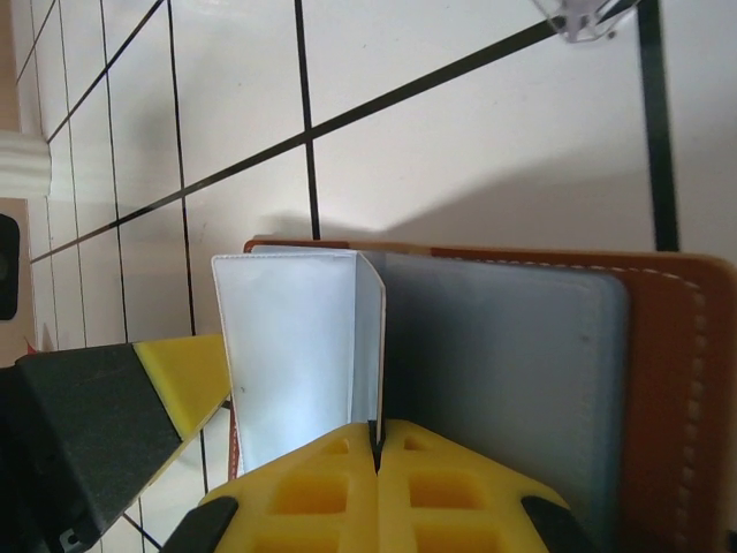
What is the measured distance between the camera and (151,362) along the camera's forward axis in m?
0.151

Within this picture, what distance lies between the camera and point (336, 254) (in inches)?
5.26

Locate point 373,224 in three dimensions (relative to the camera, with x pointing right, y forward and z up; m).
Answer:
(0.002, 0.134, 0.017)

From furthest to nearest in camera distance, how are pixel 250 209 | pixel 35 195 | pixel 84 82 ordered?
pixel 35 195, pixel 84 82, pixel 250 209

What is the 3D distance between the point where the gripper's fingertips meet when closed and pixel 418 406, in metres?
0.023

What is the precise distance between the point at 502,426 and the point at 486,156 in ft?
0.201

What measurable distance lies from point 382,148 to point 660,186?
7.1 centimetres

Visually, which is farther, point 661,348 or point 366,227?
point 366,227

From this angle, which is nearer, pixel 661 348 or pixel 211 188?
pixel 661 348

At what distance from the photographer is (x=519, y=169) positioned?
0.101 metres

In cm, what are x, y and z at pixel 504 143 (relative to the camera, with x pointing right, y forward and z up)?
(3.1, 10.3, 3.1)

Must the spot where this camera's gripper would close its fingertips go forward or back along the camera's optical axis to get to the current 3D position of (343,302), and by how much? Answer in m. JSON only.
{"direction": "forward", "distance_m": 0.043}

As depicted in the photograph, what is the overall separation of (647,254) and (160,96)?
0.240 meters

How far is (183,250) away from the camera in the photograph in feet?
0.741

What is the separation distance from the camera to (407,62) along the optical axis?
122 millimetres

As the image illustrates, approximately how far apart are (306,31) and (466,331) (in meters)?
0.114

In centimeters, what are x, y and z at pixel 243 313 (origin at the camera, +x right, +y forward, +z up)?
(-4.2, 15.4, -1.1)

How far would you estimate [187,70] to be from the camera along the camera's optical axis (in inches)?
8.38

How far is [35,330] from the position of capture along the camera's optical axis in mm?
512

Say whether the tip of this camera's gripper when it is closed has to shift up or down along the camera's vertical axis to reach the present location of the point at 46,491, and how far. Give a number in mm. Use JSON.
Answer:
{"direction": "down", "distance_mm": 32}

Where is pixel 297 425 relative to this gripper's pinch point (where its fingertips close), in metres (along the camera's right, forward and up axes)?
(-0.026, 0.059, -0.014)

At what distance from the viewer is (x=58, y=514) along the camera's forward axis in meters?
0.143

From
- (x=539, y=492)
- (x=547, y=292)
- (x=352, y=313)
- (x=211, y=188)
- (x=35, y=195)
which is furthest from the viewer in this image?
(x=35, y=195)

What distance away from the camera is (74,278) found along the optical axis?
0.379 m

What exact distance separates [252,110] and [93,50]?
0.712 feet

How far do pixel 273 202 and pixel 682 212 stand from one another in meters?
0.128

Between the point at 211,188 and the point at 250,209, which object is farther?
the point at 211,188
